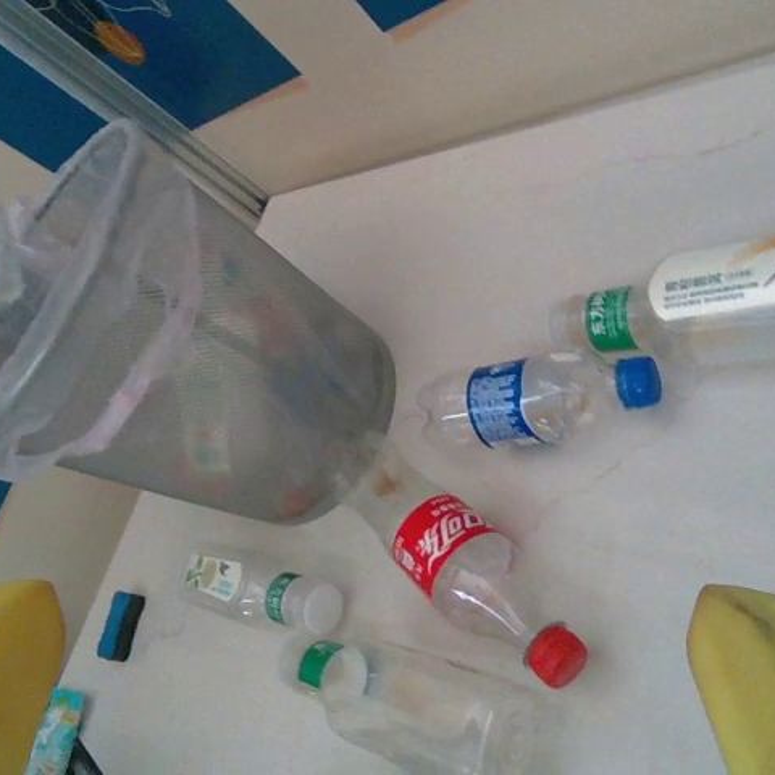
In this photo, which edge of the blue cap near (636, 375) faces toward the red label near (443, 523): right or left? Left
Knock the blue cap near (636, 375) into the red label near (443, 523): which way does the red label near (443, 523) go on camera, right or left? Left
